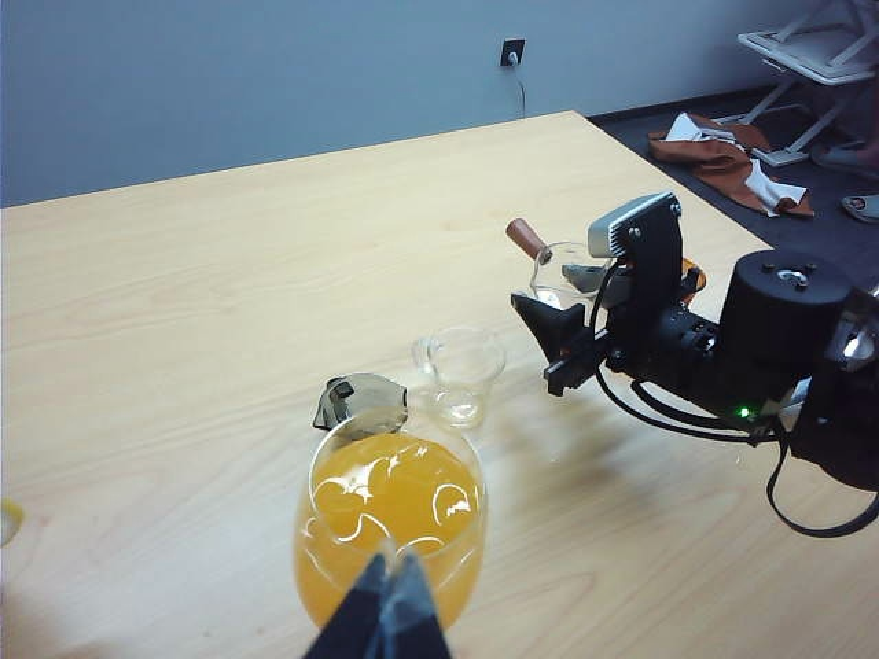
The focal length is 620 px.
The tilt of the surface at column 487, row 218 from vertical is 90°.
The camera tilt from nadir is 47°.
